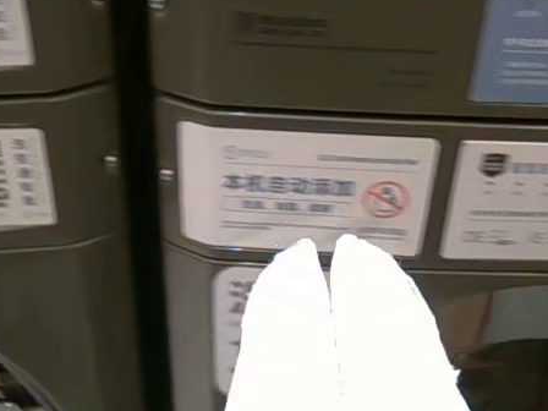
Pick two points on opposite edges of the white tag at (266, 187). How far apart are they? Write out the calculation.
Real span: about 19.2 cm
Opposite edges: (178, 182), (430, 199)
Span in pixels = sqrt((430 - 178)^2 + (199 - 182)^2) = 253 px
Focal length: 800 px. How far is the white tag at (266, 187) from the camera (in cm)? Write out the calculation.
Depth = focal length * real span / span in pixels = 800 * 19.2 / 253 = 60.7 cm
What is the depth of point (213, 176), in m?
0.60
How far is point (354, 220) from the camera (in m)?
0.62
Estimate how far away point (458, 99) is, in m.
0.55
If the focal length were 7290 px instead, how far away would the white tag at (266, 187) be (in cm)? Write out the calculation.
Depth = focal length * real span / span in pixels = 7290 * 19.2 / 253 = 553.2 cm
